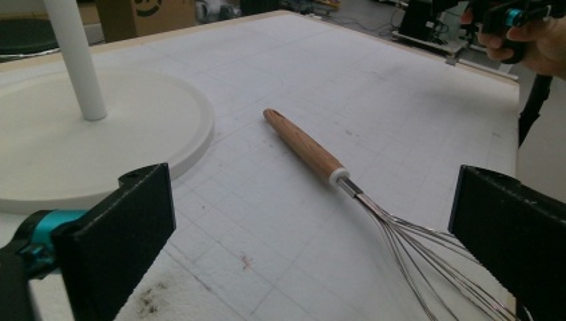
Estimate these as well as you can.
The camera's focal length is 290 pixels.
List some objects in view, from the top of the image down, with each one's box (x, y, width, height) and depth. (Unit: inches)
cardboard box: [96, 0, 100, 43], 65.5 in
white round base stand: [0, 70, 214, 144], 8.2 in
whisk with wooden handle: [263, 108, 255, 212], 8.3 in

